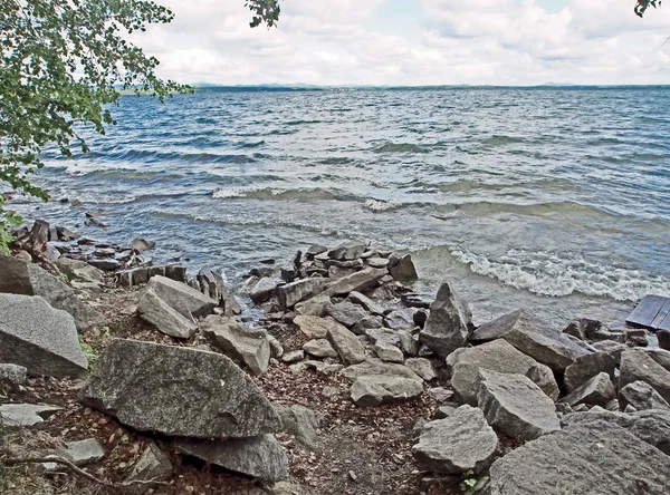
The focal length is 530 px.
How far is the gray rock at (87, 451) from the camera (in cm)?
343.6
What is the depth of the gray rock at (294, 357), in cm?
700.4
